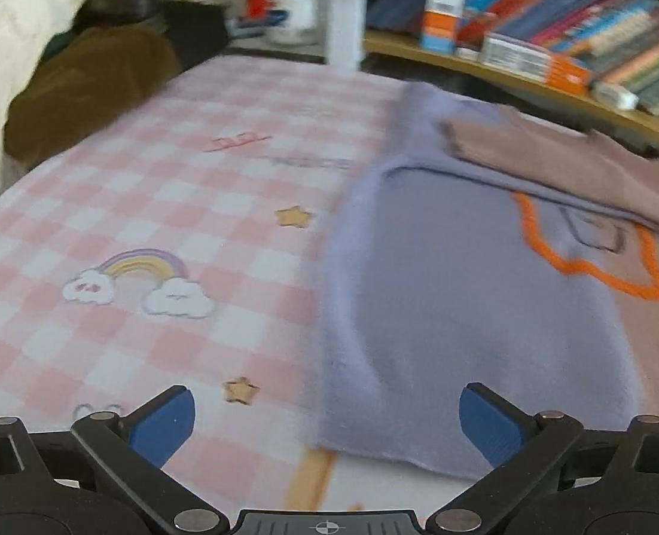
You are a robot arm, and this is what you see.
- camera range to the surface at (156, 254): 10.6 inches
- depth at the surface at (625, 349): 8.8 inches
- the surface at (431, 448) depth estimate: 7.1 inches
- which nearer the surface at (305, 68) vs the surface at (218, 225): the surface at (218, 225)
- the surface at (285, 199) camera depth: 12.5 inches
- measured depth of the surface at (124, 11): 17.5 inches
